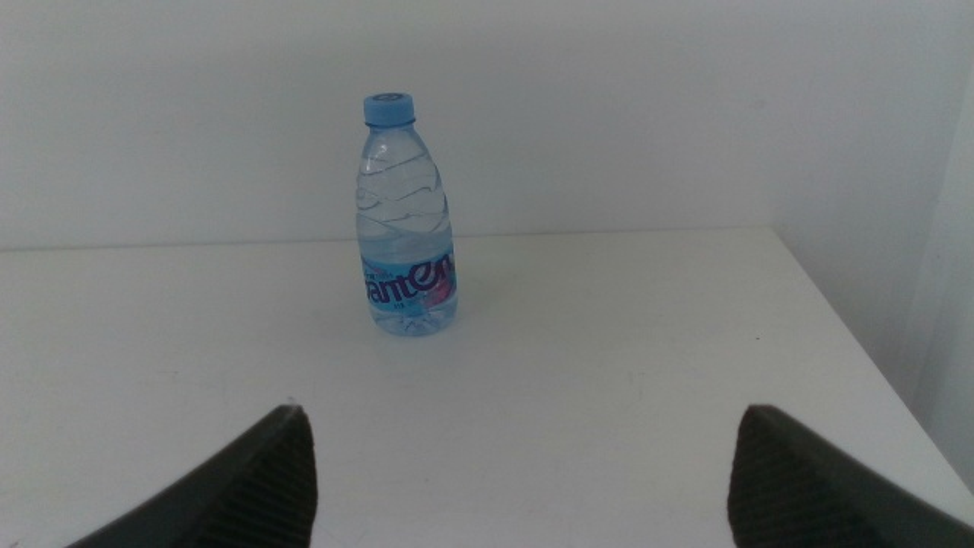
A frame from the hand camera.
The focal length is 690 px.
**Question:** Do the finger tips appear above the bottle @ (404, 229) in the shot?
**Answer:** no

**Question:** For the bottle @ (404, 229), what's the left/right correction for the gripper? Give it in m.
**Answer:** 0.063 m to the left

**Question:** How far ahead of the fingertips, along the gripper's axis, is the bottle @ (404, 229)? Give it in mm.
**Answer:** 341 mm

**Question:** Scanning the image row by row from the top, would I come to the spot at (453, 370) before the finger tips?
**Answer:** yes

